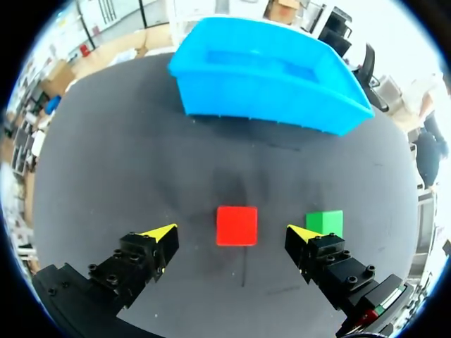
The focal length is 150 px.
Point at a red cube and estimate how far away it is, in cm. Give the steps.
Position in the image: (237, 226)
Edge pixels: (215, 226), (257, 226)
Apparent size = 257 - 215 = 42 px
Real size: about 3.1 cm
Distance from the camera = focal length * real size / apparent size = 150 * 3.1 / 42 = 11.1 cm
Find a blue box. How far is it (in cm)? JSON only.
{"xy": [266, 74], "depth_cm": 9.6}
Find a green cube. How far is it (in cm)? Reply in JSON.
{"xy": [324, 223], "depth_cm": 11.2}
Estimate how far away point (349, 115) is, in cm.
12.4
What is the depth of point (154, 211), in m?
0.125
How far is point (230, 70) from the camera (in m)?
0.094
